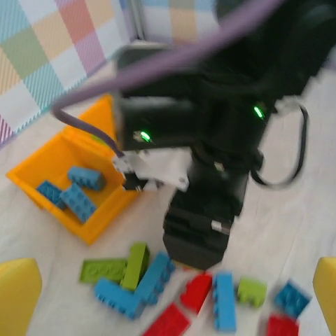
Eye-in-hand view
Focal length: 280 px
How far forward is the legos located at (140, 280), measured from the fingertips along where the gripper points? 0.189 m
Is it an upward or downward move in the gripper's image to point at the legos located at (140, 280)? down
The legos located at (140, 280), left or right of the fingertips, and how much? left by 0.045 m
